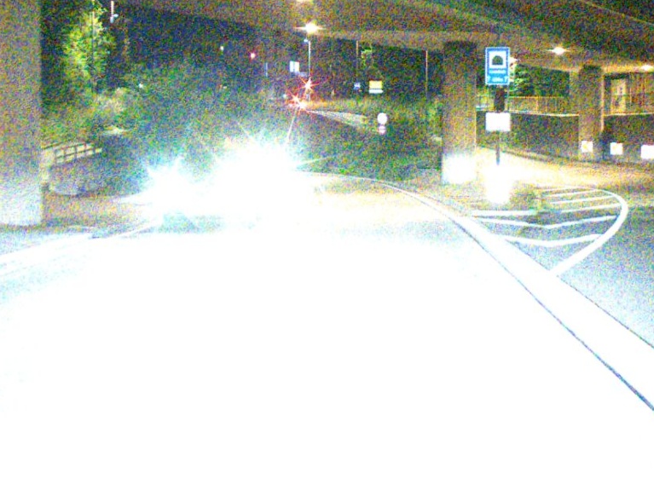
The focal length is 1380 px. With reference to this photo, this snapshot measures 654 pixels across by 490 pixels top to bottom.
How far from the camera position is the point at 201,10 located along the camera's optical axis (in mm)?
40593

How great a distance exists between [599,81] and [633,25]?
13345 mm

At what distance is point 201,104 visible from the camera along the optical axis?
45447 millimetres

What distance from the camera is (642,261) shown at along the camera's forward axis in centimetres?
1793

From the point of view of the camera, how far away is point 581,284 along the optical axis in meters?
15.2

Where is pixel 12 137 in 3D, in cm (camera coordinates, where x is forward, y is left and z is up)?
(2621, 587, 193)

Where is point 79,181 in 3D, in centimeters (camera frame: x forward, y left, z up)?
(3921, 692, 171)

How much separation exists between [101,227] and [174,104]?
1841 cm

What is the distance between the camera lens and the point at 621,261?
59.0ft

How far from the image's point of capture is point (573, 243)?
70.6 feet

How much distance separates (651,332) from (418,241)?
11.5 m

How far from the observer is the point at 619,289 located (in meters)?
14.6

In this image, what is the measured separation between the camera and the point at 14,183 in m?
26.3

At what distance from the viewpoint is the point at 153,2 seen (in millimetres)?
38525

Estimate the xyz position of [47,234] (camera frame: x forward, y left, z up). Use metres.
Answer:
(24.47, 4.85, 0.18)
